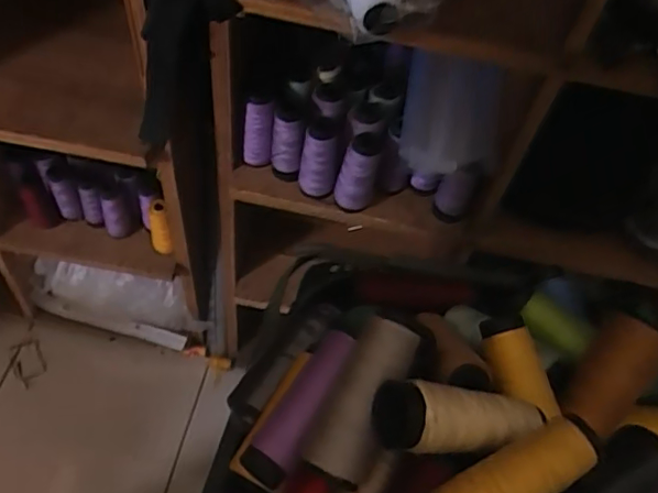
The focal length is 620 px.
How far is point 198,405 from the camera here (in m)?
1.334

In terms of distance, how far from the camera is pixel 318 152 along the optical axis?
0.748m

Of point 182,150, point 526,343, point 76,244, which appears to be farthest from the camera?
point 76,244

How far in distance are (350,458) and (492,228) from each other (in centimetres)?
47.8

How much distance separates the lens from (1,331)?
129.2cm

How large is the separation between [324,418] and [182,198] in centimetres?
67.1

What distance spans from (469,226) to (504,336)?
0.379 meters

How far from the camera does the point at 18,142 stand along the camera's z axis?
819 mm

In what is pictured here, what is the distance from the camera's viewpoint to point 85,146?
819mm

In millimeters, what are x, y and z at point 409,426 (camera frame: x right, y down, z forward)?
(47, 104, 354)

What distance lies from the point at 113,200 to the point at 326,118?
0.456 meters

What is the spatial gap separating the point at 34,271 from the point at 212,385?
434 millimetres

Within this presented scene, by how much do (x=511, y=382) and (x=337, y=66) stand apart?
1.685 feet

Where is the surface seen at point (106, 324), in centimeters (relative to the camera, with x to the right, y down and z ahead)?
(-47.1, 16.4, 130.0)

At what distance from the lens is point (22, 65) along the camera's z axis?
0.857m

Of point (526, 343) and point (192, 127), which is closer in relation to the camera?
point (526, 343)

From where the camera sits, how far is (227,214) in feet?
2.889

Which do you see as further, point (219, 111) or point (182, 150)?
point (182, 150)

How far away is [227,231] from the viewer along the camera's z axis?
94.5cm

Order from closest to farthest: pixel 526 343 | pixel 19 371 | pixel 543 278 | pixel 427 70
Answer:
pixel 526 343
pixel 543 278
pixel 427 70
pixel 19 371

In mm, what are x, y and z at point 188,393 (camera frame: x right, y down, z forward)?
(-306, 321, 1343)

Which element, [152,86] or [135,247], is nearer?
[152,86]

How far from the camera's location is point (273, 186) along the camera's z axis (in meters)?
0.838
